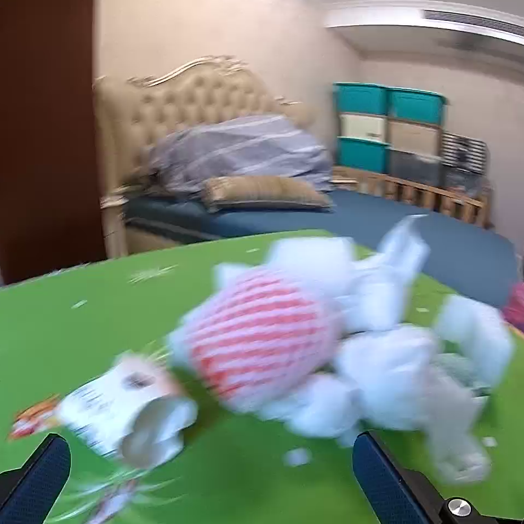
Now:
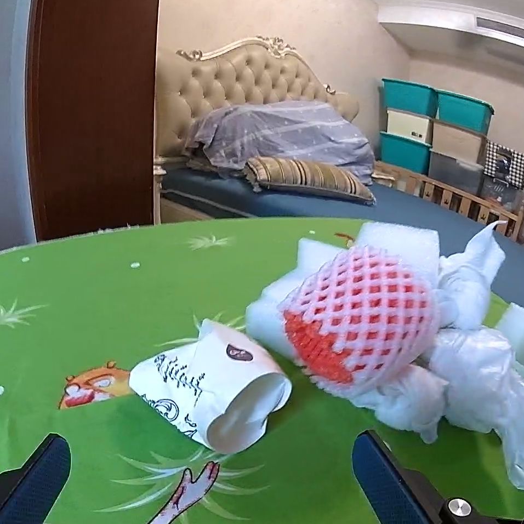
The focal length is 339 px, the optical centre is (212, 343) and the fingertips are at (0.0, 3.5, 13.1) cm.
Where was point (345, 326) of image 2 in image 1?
[235, 346]
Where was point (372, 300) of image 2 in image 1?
[260, 319]
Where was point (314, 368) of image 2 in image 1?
[218, 387]
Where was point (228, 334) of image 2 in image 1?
[137, 362]
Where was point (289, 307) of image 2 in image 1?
[192, 332]
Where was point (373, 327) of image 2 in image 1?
[261, 344]
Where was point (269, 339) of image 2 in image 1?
[182, 364]
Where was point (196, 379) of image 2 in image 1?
[108, 406]
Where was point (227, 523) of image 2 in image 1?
out of view
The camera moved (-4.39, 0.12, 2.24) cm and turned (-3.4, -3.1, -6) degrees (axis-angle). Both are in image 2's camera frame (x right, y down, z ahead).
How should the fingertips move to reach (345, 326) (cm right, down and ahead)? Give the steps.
Same point in image 1: (235, 346)
Lens distortion: too large to triangulate
Estimated depth ≈ 15.1 cm
Right of the camera ≈ 6.2 cm
Down from the camera ≈ -0.8 cm
Offset = (right, down, depth) − fingertips = (6.2, -0.8, 15.1) − (0.0, 3.5, 13.1) = (6.2, -4.3, 2.0) cm
Is that point where the fingertips would close? no
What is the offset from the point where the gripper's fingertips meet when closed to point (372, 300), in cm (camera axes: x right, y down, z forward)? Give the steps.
Same point in image 1: (260, 319)
Lens distortion: too large to triangulate
Estimated depth ≈ 15.2 cm
Right of the camera ≈ 7.8 cm
Down from the camera ≈ -2.1 cm
Offset = (right, down, depth) − fingertips = (7.8, -2.1, 15.2) − (0.0, 3.5, 13.1) = (7.8, -5.6, 2.1) cm
Is that point where the fingertips would close? no
